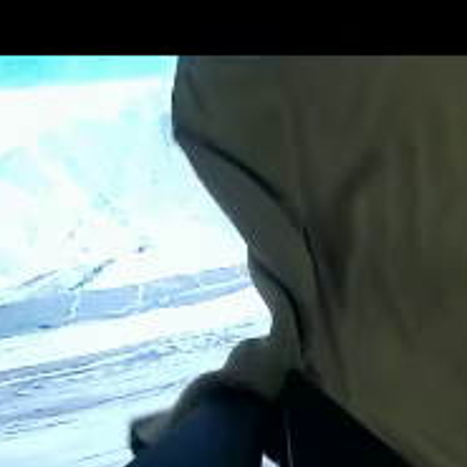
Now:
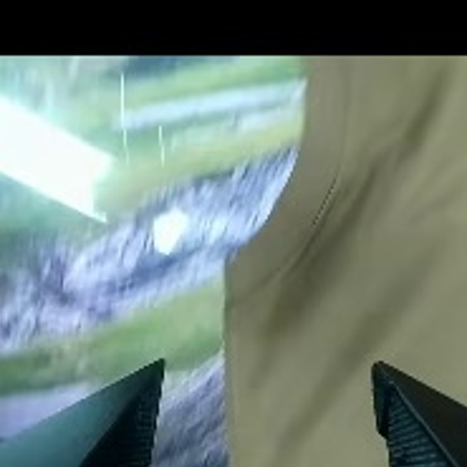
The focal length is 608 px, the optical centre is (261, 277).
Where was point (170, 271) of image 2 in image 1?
out of view
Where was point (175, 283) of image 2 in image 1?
out of view
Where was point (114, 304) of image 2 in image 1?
out of view
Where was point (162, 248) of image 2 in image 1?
out of view
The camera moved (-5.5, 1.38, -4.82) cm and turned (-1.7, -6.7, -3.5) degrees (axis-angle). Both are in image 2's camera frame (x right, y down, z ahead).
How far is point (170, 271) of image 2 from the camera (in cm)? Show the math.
In image 1: out of view, so can't triangulate
Depth ≈ 31.5 cm
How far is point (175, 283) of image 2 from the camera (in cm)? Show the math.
In image 1: out of view, so can't triangulate
Depth ≈ 31.8 cm
